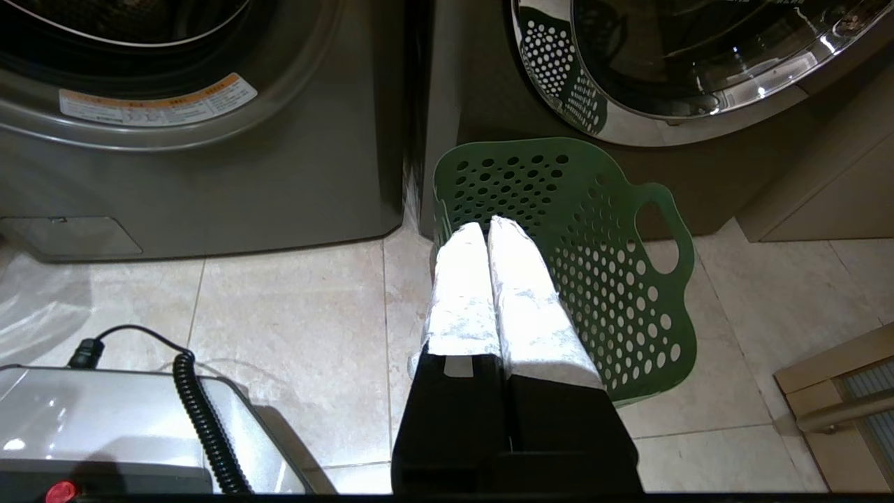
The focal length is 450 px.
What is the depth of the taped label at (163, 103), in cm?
58.3
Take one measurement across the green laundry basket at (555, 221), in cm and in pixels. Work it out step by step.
Actual size: about 39.3 cm
Edges: (469, 144), (695, 345)
Apparent size = sqrt((695 - 469)^2 + (345 - 144)^2) = 302 px
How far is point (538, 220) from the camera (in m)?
0.82
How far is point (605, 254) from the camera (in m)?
0.70
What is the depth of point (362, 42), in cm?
55.6
